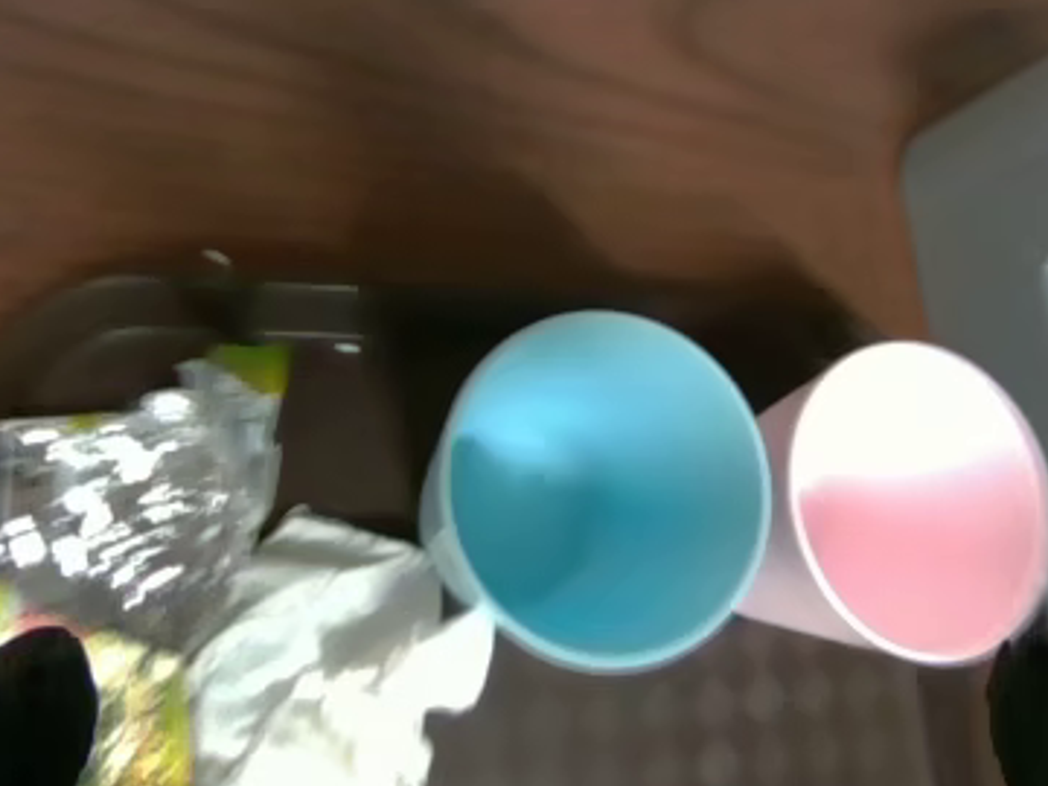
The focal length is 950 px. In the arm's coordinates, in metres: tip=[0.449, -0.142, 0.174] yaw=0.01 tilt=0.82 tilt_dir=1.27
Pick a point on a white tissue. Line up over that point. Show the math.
White tissue: at (333, 662)
Going straight down, the gripper lands at: (343, 665)
Gap right in the picture ~ -0.002 m
Gap up in the picture ~ 0.001 m
Picture right, in the arm's axes = (cos(yaw), sin(yaw)) = (cos(0.01), sin(0.01)) = (1.000, 0.010)
Picture up, in the arm's axes = (-sin(yaw), cos(yaw)) = (-0.010, 1.000)
Move = gap right * picture right + gap up * picture up = -0.002 * (1.000, 0.010) + 0.001 * (-0.010, 1.000) = (-0.002, 0.001) m
Target = tip + move = (0.449, -0.142) + (-0.002, 0.001) = (0.447, -0.141) m
Length of the move = sqrt((-0.002)**2 + 0.001**2) = 0.002 m
Already lined up (within 0.02 m)? 0.002 < 0.02, so yes
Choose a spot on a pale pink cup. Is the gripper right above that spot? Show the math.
Pale pink cup: at (909, 551)
Going straight down, the gripper lands at: (343, 665)
Gap right in the picture ~ 0.146 m
Gap up in the picture ~ 0.032 m
Picture right, in the arm's axes = (cos(yaw), sin(yaw)) = (cos(0.01), sin(0.01)) = (1.000, 0.010)
Picture up, in the arm's axes = (-sin(yaw), cos(yaw)) = (-0.010, 1.000)
Move = gap right * picture right + gap up * picture up = 0.146 * (1.000, 0.010) + 0.032 * (-0.010, 1.000) = (0.146, 0.033) m
Target = tip + move = (0.449, -0.142) + (0.146, 0.033) = (0.595, -0.109) m
Length of the move = sqrt(0.146**2 + 0.033**2) = 0.150 m
Lined up (within 0.02 m)? 0.150 >= 0.02, so no
